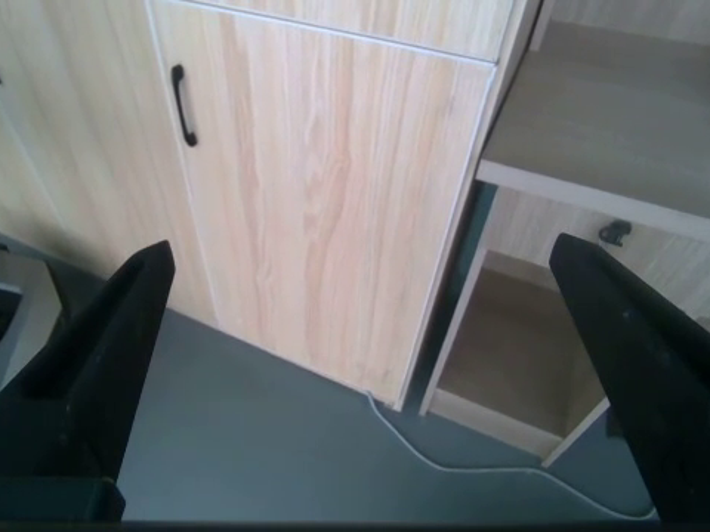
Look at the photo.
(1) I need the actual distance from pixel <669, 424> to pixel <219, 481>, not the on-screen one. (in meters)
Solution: Approximately 1.048 meters.
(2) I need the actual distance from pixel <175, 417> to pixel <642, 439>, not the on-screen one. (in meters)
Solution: Approximately 1.113 meters.
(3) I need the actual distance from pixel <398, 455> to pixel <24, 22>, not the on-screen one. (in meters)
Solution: Approximately 1.053 meters.
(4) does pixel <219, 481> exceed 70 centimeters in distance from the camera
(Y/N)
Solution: Y.
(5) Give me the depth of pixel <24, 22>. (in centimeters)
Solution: I'd say 70.7 centimeters.
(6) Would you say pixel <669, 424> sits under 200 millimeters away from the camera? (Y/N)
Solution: Y.
